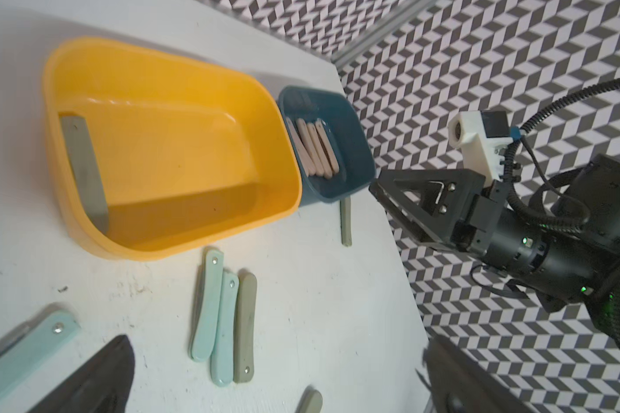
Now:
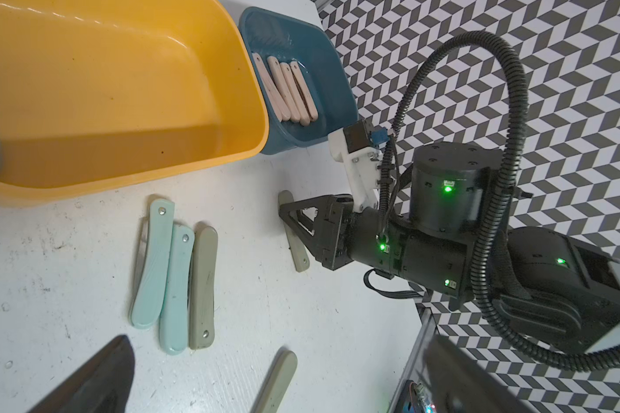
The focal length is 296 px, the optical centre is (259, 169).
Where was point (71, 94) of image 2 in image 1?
[151, 165]
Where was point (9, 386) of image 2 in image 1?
hidden
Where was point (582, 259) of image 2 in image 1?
moved
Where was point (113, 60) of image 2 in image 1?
[180, 135]
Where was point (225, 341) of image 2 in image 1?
[262, 378]
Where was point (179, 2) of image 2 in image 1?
[232, 88]
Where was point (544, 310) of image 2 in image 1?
moved
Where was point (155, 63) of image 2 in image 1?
[209, 134]
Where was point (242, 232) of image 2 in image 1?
[275, 279]
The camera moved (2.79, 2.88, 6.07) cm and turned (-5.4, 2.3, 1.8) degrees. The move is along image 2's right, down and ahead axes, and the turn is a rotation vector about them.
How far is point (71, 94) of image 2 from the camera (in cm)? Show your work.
Match in image 1: (151, 165)
Lens distortion: small
With the camera's turn undone = (151, 165) rotated by (5.4, -2.3, -1.8) degrees = (136, 140)
Shift in x = 136 - 71 = 65 px
Pixels from centre = 136 - 259 = -123 px
Depth = (focal length × move right - pixels from centre × move ahead) / shift = (296 × 2.79 - (-123) × 6.07) / 65 = (825.84 - (-746.61)) / 65 = 1572.45 / 65 = 24.2 cm
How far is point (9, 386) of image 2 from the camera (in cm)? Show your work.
Match in image 1: hidden, so can't triangulate
Depth ≈ 17.1 cm
